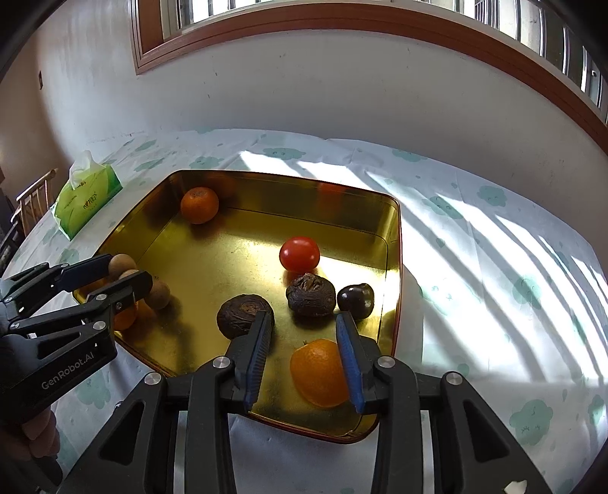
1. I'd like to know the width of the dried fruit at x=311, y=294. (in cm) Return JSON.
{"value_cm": 3.4}
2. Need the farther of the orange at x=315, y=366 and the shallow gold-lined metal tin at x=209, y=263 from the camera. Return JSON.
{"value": "shallow gold-lined metal tin"}
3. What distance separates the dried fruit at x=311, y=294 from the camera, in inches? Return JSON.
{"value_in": 6.1}
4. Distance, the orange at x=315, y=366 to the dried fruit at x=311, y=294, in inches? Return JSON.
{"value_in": 2.1}
